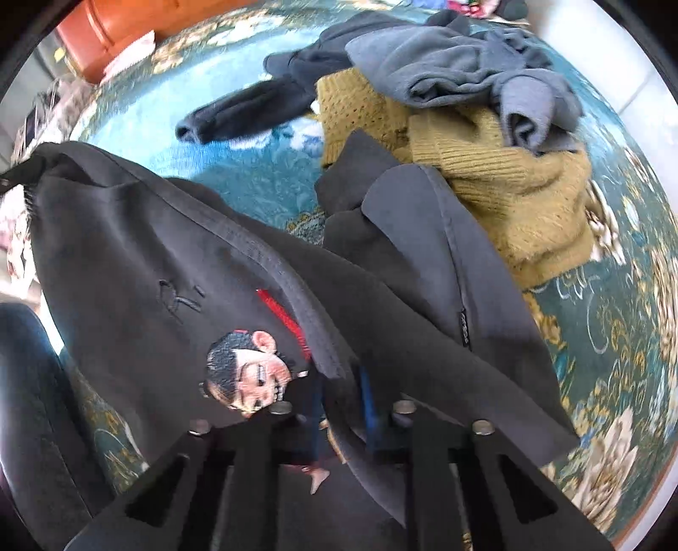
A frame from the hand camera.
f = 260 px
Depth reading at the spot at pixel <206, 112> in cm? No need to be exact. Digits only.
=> 22
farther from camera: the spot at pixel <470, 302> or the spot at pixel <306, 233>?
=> spot at pixel <306, 233>
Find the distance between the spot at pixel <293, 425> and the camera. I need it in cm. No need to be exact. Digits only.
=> 7
